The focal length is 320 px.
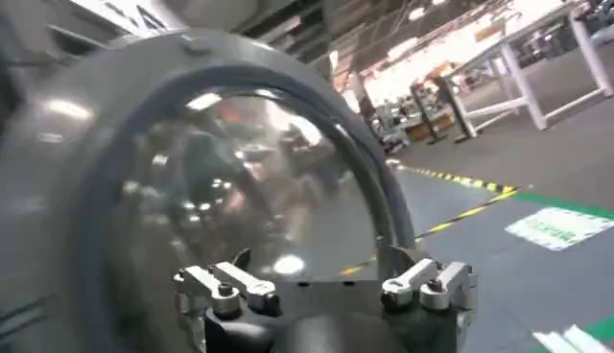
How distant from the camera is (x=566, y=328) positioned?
2.362 feet

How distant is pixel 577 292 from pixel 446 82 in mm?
3241

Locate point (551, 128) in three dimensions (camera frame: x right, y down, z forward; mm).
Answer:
(1846, -399, 2382)

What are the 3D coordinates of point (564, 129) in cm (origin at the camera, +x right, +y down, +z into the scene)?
(178.7, -35.9, 218.5)

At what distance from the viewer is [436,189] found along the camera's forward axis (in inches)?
96.16

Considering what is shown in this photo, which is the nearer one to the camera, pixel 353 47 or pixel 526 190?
pixel 526 190

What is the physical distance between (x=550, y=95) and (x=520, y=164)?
239.3 centimetres

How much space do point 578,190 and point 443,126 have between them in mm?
5177

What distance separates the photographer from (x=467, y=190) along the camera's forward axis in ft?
6.716

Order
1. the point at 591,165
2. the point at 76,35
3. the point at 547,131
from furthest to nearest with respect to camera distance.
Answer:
the point at 547,131 > the point at 591,165 > the point at 76,35

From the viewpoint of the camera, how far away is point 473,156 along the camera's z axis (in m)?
2.827

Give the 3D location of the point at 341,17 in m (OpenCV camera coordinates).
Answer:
(0.728, -3.573, 6.918)

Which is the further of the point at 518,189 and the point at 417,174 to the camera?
the point at 417,174

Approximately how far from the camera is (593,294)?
0.766 m

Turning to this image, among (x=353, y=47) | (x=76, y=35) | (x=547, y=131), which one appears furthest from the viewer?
(x=353, y=47)

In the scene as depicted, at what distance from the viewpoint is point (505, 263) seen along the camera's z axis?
107.7 centimetres

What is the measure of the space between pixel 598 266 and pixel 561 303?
17.4 cm

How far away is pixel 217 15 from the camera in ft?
16.728

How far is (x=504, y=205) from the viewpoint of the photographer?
1.531 m

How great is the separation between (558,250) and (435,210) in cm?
101.4

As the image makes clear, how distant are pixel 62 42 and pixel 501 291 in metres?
1.197

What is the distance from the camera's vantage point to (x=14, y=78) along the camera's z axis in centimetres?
39.8
